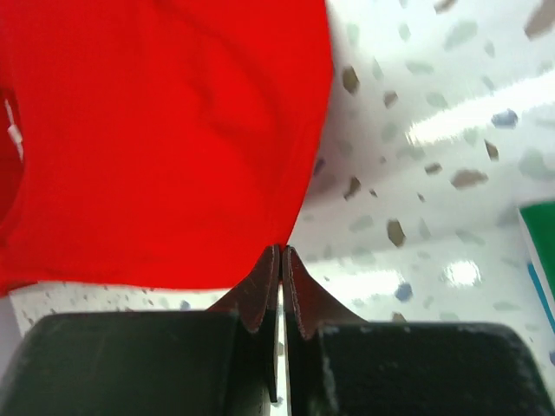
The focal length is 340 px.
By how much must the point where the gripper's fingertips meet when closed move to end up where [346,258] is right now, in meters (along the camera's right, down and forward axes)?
(0.052, 0.019, 0.129)

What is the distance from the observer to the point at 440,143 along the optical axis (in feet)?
0.749

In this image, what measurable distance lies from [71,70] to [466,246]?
376mm

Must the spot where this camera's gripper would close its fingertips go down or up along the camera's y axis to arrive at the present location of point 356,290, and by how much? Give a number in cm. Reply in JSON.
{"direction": "down", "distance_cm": 4.5}

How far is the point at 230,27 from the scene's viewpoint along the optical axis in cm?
27.7

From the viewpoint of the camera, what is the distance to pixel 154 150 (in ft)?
1.055

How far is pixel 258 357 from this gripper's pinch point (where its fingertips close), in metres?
0.101

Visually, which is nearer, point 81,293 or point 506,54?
point 506,54

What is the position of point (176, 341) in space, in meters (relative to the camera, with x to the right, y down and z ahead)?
(-0.010, 0.012, 0.032)

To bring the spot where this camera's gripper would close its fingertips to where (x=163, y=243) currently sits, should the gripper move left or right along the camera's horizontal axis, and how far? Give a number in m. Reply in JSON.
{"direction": "left", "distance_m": 0.118}

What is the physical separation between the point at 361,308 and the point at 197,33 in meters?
0.269

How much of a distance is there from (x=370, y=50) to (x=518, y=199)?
141 mm

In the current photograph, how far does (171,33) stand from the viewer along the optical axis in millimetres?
295

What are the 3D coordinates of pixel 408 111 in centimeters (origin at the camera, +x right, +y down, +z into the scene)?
(8.6, -7.1, 23.6)

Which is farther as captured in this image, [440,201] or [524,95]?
[440,201]

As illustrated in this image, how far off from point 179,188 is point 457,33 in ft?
0.820

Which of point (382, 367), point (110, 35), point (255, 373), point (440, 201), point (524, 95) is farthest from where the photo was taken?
point (110, 35)

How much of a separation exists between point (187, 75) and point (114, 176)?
5.18 inches

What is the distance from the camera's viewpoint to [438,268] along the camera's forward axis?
9.51 inches

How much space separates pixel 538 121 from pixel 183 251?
11.62 inches

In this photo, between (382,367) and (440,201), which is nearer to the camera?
(382,367)

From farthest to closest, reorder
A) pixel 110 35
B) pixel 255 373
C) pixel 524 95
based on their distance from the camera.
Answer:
pixel 110 35 → pixel 524 95 → pixel 255 373

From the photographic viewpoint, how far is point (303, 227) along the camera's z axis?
0.295 m

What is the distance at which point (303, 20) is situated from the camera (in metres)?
0.258

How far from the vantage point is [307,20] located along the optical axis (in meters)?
0.257

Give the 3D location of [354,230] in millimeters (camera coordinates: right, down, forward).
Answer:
(55, 13, 271)

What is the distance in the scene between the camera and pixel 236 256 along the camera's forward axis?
0.311 meters
